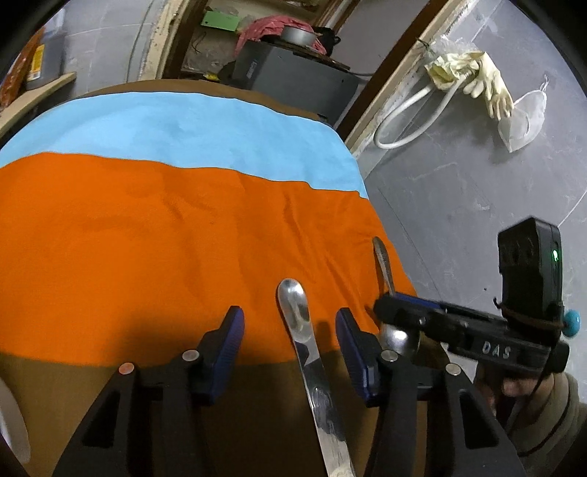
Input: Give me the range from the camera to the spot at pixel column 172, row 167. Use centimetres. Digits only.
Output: 15.3
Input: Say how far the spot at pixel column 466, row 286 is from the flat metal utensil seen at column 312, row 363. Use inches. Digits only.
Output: 24.2
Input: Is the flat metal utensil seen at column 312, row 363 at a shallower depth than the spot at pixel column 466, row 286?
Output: yep
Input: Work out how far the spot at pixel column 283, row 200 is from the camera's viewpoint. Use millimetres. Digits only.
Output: 190
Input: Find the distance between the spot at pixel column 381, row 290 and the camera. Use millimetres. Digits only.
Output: 188
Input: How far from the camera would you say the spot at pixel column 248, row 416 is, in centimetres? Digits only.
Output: 8.7
